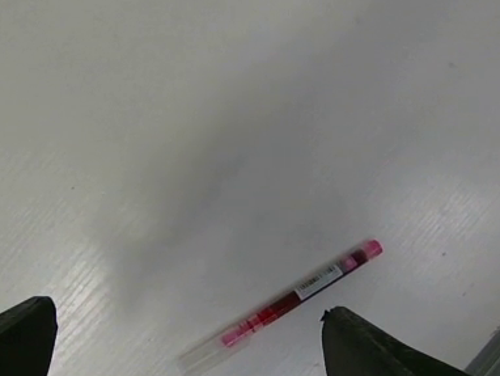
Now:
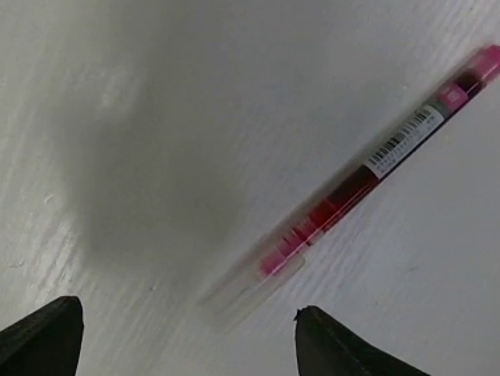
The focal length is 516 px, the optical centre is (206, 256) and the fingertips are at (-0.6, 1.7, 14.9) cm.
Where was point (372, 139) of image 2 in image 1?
[301, 276]
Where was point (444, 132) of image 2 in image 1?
[343, 281]
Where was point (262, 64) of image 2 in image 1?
[244, 221]
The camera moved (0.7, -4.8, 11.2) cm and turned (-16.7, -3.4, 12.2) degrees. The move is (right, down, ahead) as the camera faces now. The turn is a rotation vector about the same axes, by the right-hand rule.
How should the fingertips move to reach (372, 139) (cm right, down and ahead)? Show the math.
In image 1: (301, 276)
Lens distortion: small
With the camera's turn undone = (301, 276) rotated by (16.7, 3.4, -12.2) degrees = (323, 98)
Shift in x = 323 - 372 = -49 px
Pixels from centre = 323 - 206 = 117 px
Depth = (focal length × move right - pixels from centre × move ahead) / shift = (516 × 0.7 - 117 × 11.2) / (-49) = (361.2 - 1310.4) / (-49) = -949.2 / (-49) = 19.4 cm
Right of the camera = (x - centre x) × depth / focal length = (372 - 206) × 19.4 / 516 = 6.2 cm
Down from the camera = (y - centre y) × depth / focal length = (139 - 256) × 19.4 / 516 = -4.4 cm
From the fingertips = (right, down, depth) - fingertips = (6.2, -4.4, 19.4) - (-0.6, 1.7, 14.9) = (6.8, -6.1, 4.5) cm
Is that point where the fingertips would close? no
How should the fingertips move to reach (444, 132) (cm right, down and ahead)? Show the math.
In image 1: (343, 281)
Lens distortion: small
With the camera's turn undone = (343, 281) rotated by (16.7, 3.4, -12.2) degrees = (368, 93)
Shift in x = 368 - 444 = -76 px
Pixels from centre = 368 - 206 = 162 px
Depth = (focal length × move right - pixels from centre × move ahead) / shift = (516 × 0.7 - 162 × 11.2) / (-76) = (361.2 - 1814.4) / (-76) = -1453.2 / (-76) = 19.1 cm
Right of the camera = (x - centre x) × depth / focal length = (444 - 206) × 19.1 / 516 = 8.8 cm
Down from the camera = (y - centre y) × depth / focal length = (132 - 256) × 19.1 / 516 = -4.6 cm
From the fingertips = (right, down, depth) - fingertips = (8.8, -4.6, 19.1) - (-0.6, 1.7, 14.9) = (9.4, -6.3, 4.2) cm
Is that point where the fingertips would close? no
